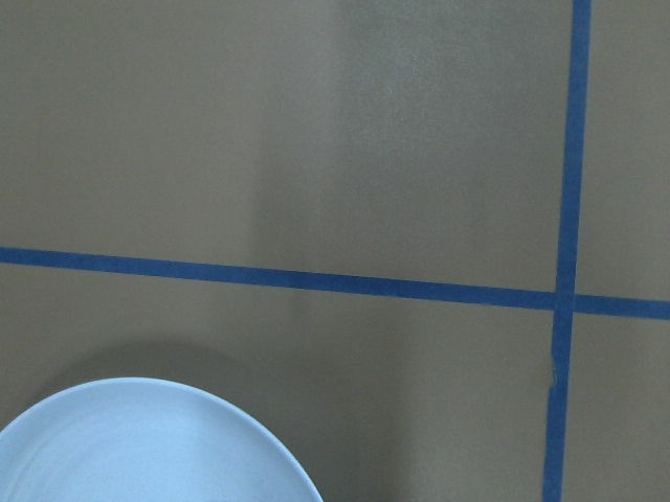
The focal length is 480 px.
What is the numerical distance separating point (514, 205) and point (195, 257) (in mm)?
187

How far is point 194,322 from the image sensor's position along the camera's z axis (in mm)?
287

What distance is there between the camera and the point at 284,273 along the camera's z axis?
28.2 centimetres

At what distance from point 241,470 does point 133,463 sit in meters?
0.065

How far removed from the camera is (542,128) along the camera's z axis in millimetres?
270

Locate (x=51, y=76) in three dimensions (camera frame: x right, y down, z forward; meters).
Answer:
(-0.179, -0.109, 0.304)

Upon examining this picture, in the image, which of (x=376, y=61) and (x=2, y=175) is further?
(x=2, y=175)

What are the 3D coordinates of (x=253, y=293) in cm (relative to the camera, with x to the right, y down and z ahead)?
(-4.8, 2.6, 28.4)

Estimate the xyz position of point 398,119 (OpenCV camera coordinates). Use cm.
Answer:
(3.6, -7.5, 27.9)

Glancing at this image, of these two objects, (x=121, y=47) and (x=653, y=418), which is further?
(x=121, y=47)

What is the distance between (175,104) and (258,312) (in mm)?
136

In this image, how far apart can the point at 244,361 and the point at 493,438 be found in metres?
0.146

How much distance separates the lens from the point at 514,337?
0.874 feet

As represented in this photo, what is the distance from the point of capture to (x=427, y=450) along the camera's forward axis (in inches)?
10.58

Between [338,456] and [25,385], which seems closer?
[338,456]

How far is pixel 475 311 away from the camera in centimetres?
26.9

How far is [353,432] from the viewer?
0.274 m

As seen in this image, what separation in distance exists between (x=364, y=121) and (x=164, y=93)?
0.406 feet

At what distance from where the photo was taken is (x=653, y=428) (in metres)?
0.257

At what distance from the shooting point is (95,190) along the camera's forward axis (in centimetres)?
29.7

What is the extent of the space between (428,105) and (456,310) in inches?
4.64
